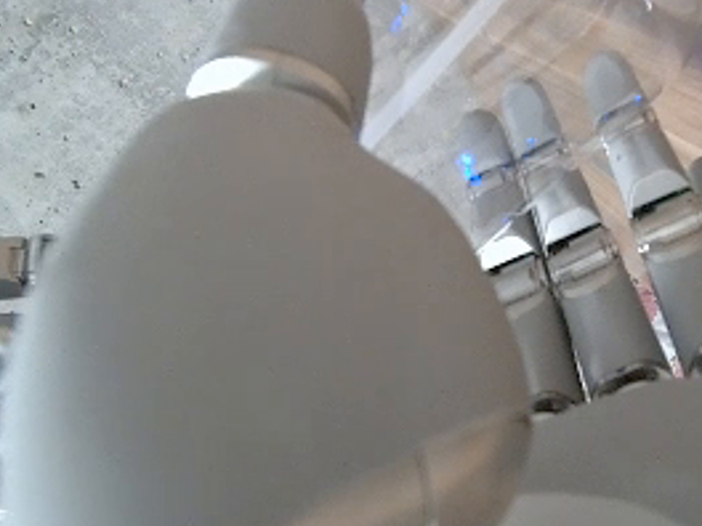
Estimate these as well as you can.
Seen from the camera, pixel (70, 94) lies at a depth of 25.1 inches.
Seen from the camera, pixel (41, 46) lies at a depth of 24.3 inches.
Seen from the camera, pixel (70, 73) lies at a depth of 24.8 inches.
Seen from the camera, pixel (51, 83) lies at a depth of 24.9 inches.
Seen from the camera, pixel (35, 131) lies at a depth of 25.6 inches.
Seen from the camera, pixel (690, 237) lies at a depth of 3.9 inches.
